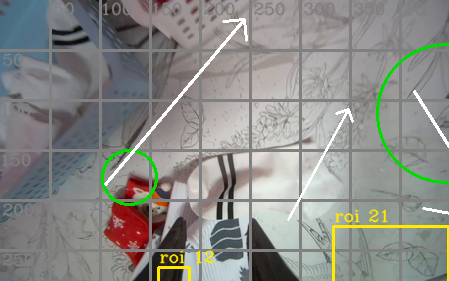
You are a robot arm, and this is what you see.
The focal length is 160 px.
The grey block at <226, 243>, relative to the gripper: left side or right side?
Right, I think.
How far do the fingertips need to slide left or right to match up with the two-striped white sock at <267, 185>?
Best guess: 6.6 centimeters right.
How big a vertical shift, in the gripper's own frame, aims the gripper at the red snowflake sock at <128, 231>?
Should be 11.9 centimeters down.
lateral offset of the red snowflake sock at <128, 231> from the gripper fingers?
Should be 12.3 centimeters left.
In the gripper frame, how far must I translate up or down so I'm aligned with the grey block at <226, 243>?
I'd say 11.4 centimeters down.
